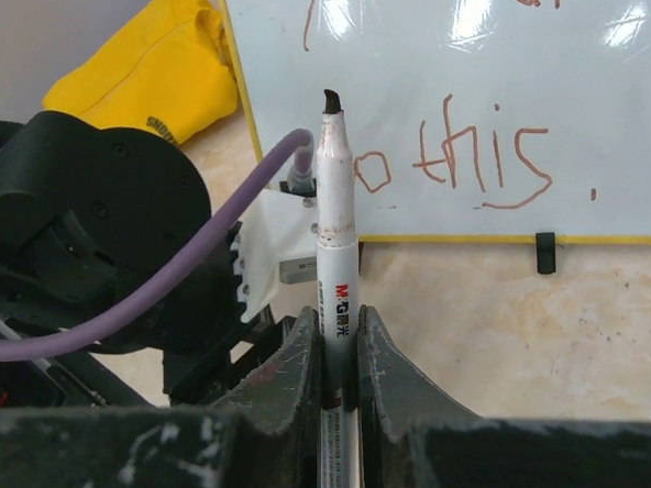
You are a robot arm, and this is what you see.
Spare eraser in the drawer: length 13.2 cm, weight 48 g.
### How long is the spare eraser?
13.2 cm

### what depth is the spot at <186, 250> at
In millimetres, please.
176mm.

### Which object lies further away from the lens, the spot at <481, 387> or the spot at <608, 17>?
The spot at <481, 387>.

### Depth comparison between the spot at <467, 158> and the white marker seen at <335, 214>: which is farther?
The spot at <467, 158>.

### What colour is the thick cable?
The cable is purple.

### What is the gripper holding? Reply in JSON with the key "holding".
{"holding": "marker"}

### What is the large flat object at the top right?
It is a whiteboard with handwriting on it.

